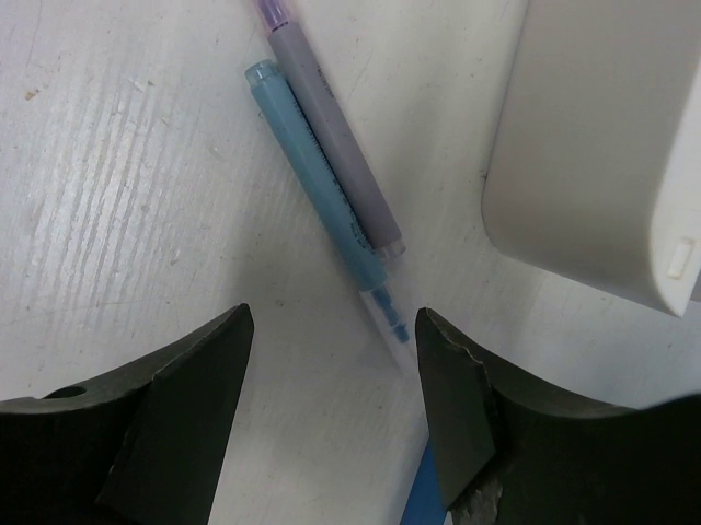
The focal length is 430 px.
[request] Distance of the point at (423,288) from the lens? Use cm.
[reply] 16 cm.
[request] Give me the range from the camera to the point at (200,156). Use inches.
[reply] 5 in.
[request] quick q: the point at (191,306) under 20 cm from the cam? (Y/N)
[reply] Y.
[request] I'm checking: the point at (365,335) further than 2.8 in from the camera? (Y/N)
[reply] Y.
